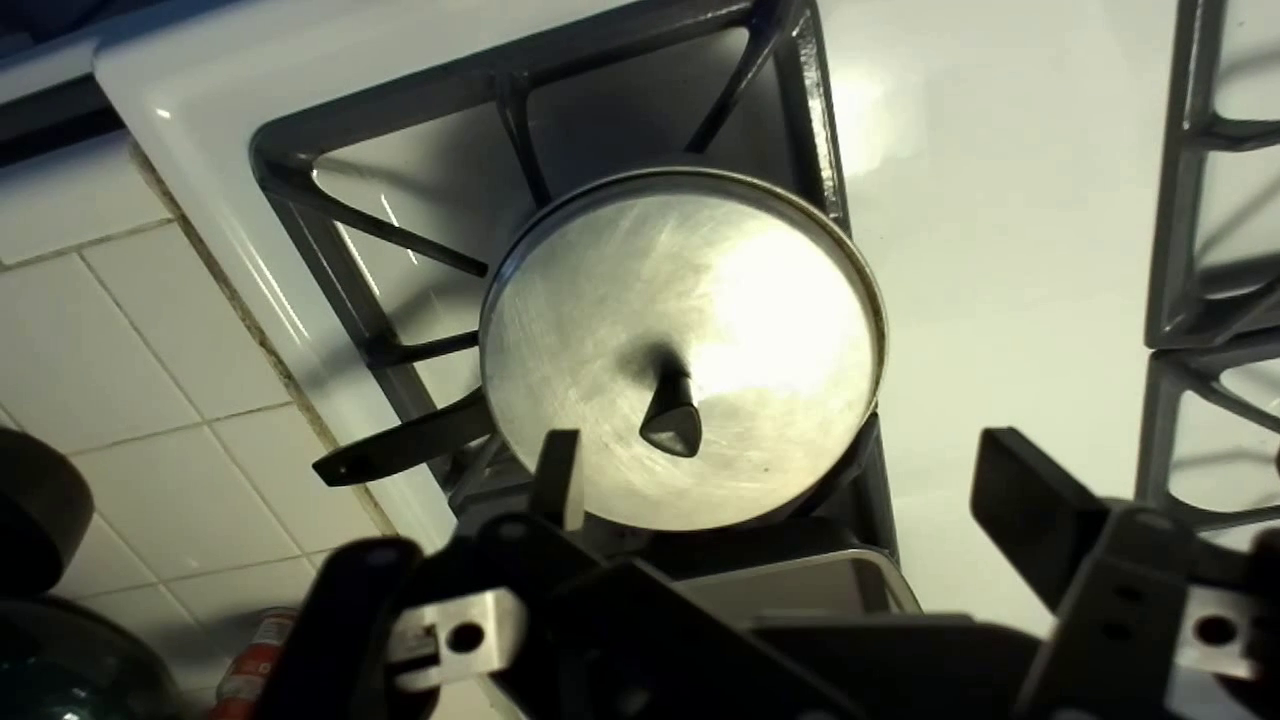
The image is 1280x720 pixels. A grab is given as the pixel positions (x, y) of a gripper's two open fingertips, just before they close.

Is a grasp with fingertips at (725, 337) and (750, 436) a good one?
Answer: No

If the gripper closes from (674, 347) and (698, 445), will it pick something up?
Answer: Yes

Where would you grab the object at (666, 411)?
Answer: [[616, 395], [727, 399]]

